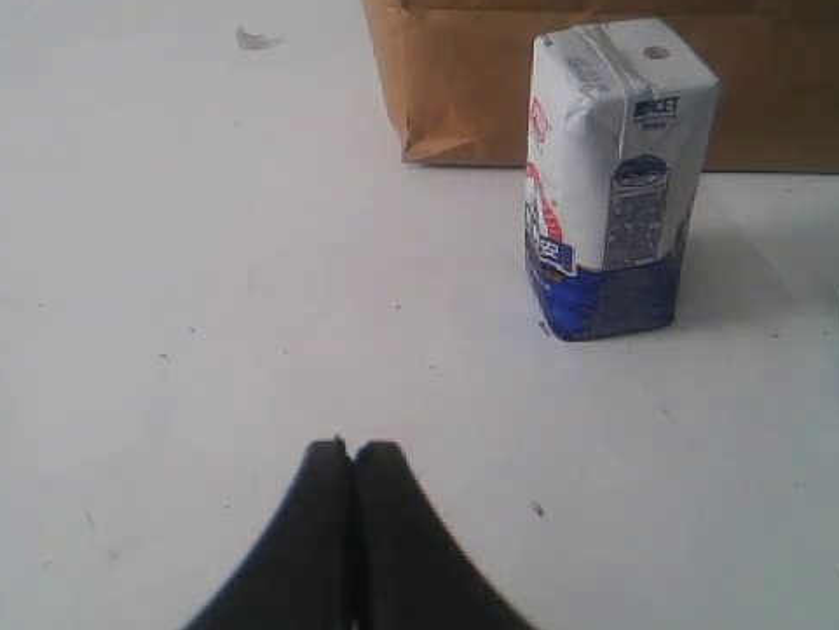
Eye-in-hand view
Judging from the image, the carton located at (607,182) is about 9.7 cm long.
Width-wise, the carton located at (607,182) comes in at 4.7 cm.
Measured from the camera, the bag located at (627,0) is 27.7 cm away.
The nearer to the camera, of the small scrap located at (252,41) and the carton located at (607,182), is the carton.
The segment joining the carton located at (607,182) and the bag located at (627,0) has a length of 8.1 cm.
